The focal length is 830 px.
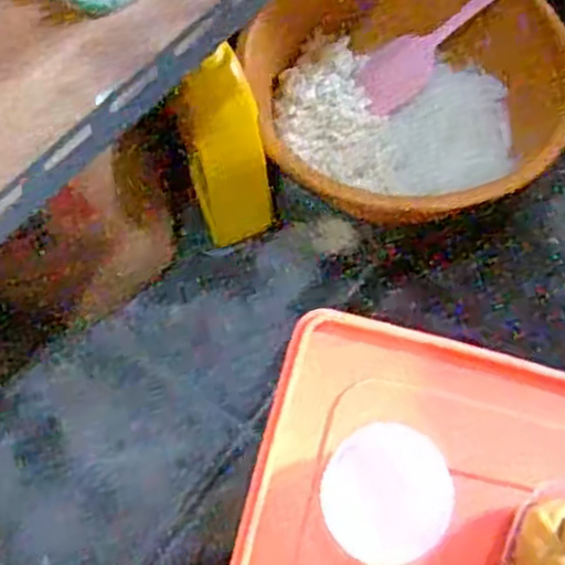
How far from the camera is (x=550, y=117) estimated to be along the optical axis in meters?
0.747

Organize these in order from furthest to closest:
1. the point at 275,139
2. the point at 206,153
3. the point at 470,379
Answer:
the point at 275,139 → the point at 206,153 → the point at 470,379

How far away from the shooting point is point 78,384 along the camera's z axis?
0.662 meters

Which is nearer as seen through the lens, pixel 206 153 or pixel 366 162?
pixel 206 153

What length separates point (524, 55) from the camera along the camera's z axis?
2.440 feet

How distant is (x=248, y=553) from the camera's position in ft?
1.444

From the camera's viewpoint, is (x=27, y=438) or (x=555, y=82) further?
(x=555, y=82)

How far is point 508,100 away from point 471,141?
0.162ft

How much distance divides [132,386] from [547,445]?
32.7cm

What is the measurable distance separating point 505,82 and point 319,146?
0.616 feet

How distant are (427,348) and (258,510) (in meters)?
0.134

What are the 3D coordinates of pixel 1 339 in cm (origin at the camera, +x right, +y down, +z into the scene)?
(-21.5, 4.3, 64.6)

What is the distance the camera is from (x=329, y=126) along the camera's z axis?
2.398 feet

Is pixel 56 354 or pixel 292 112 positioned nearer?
pixel 56 354

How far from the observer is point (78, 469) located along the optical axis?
651mm

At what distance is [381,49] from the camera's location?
2.506 ft

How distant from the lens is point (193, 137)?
631mm

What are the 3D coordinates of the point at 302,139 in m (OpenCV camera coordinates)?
(0.018, -0.125, 0.725)

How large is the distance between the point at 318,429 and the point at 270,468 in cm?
3.4

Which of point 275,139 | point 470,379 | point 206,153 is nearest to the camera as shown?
point 470,379

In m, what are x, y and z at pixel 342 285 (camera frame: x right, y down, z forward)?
(0.052, 0.002, 0.718)

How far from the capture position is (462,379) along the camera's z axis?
0.488 m

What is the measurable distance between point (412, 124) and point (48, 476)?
1.463ft
